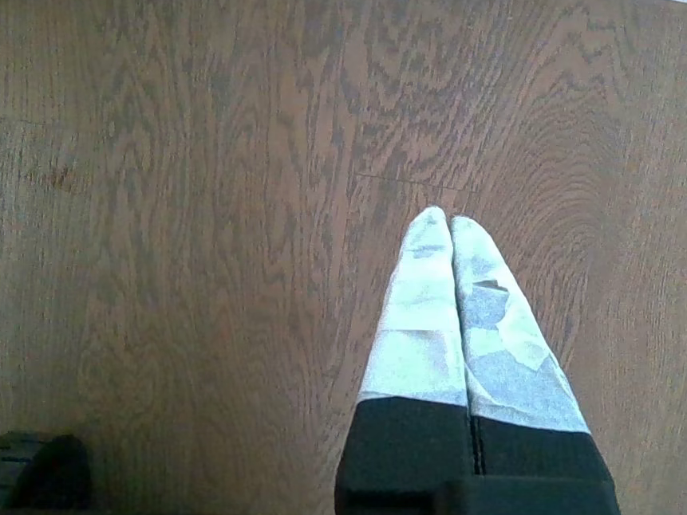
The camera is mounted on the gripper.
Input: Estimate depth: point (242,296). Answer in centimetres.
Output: ~56.0 cm
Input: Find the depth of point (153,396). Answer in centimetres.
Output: ~58.4 cm
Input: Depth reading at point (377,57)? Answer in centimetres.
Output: ~50.9 cm
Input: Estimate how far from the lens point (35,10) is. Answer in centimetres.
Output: ~53.0 cm
